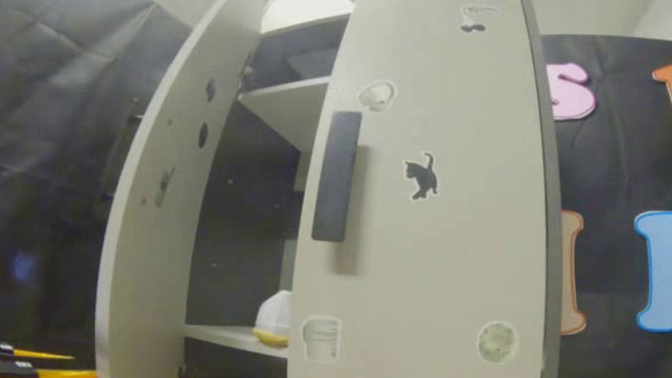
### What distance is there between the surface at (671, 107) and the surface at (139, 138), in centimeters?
115.1 centimeters

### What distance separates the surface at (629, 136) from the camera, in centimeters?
69.7 centimeters

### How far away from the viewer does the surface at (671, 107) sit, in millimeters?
658 millimeters

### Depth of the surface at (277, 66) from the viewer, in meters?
0.751 meters

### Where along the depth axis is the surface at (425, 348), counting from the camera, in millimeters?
311 millimeters

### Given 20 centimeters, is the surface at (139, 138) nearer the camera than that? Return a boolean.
false

